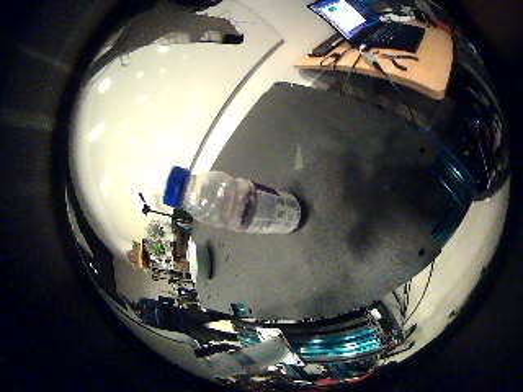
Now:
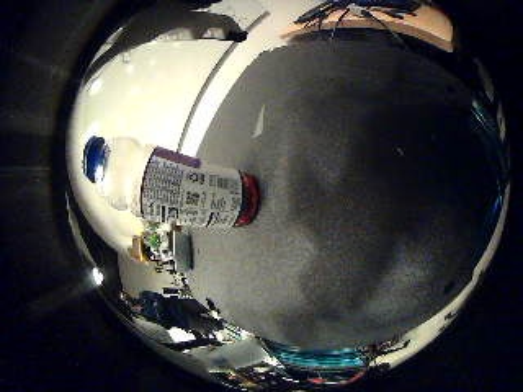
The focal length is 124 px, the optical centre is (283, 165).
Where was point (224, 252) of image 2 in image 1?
[270, 255]
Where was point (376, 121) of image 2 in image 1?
[377, 170]
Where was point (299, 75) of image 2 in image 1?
[328, 126]
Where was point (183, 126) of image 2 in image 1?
[201, 144]
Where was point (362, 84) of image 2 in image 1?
[371, 145]
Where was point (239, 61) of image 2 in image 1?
[255, 88]
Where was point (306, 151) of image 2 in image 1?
[339, 184]
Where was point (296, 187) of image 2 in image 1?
[334, 204]
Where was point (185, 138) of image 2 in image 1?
[202, 154]
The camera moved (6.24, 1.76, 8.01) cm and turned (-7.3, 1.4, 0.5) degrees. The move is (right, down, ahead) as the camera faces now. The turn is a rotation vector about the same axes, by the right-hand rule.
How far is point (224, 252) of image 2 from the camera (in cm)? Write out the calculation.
Match in image 1: (270, 255)
Lens distortion: too large to triangulate
Depth by eye: about 15.6 cm
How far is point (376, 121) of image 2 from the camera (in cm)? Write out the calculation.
Match in image 1: (377, 170)
Lens distortion: too large to triangulate
Depth by eye: about 7.0 cm
